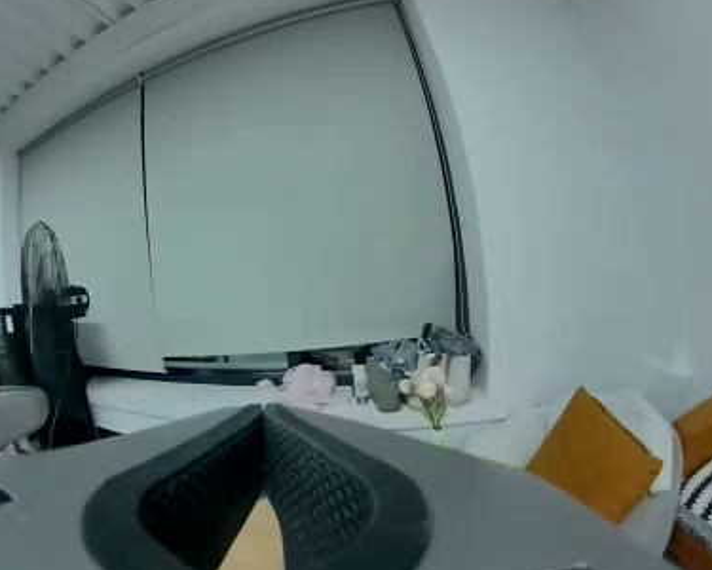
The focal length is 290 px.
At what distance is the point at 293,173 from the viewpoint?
1.273 meters

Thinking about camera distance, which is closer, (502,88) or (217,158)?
(502,88)

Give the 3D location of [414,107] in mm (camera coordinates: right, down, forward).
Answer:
(310, -814, 1249)

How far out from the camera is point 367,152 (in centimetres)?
126.9

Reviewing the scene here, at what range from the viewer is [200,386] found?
1.433 m

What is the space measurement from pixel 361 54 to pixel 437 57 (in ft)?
1.340

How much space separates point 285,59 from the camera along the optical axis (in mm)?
1211

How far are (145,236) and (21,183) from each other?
5.555 ft

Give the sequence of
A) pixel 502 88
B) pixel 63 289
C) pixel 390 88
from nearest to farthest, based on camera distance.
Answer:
1. pixel 63 289
2. pixel 502 88
3. pixel 390 88

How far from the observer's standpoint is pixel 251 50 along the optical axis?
1.199 metres

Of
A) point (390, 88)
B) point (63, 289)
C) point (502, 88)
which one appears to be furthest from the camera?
point (390, 88)

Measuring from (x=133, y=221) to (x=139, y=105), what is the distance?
750 mm

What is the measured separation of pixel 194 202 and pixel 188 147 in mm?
319

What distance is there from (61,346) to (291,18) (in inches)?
77.04

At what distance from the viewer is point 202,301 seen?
1328 millimetres

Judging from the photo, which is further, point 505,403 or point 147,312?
point 147,312

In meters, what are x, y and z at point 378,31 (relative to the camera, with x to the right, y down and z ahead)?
(0.194, -1.262, 1.200)

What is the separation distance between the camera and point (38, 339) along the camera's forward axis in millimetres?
681

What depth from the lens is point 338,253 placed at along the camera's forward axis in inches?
51.67

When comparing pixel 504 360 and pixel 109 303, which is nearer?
pixel 504 360

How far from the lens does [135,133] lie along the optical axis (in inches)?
48.86

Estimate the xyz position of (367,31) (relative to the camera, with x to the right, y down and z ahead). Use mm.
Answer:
(137, -1267, 1199)

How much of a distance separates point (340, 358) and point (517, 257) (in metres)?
0.990
